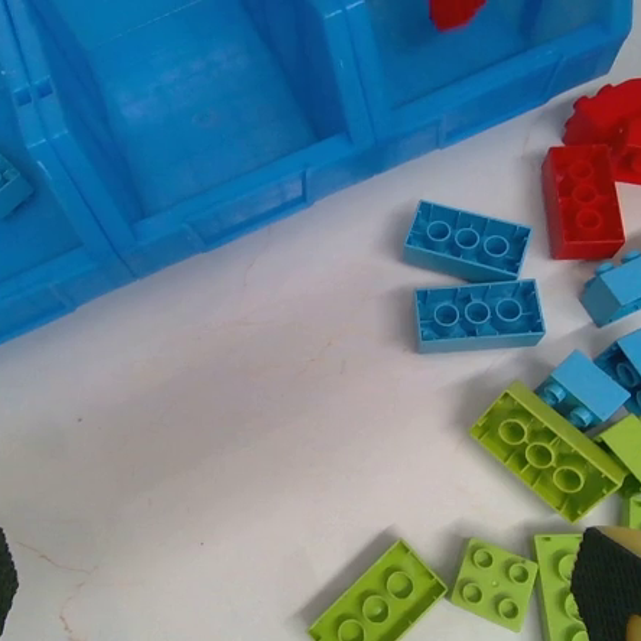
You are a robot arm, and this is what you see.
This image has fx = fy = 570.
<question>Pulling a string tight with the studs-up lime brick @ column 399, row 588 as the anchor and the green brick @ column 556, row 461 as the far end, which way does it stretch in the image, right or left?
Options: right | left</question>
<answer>right</answer>
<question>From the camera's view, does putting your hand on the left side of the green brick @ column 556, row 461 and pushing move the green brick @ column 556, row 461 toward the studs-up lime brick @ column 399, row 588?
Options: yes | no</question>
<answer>no</answer>
